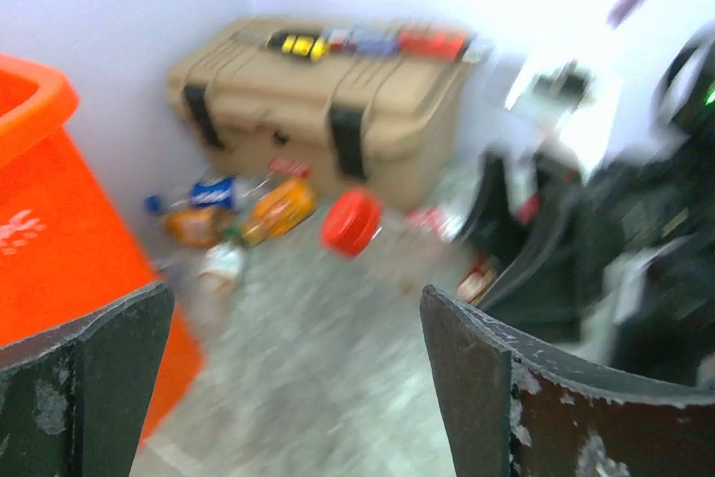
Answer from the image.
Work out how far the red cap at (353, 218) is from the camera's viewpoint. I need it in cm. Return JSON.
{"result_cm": 24.9}
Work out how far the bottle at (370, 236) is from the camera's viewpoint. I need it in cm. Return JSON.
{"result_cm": 25.5}
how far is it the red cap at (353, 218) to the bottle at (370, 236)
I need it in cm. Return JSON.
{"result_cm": 1.6}
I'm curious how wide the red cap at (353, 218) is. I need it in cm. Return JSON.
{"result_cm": 3.1}
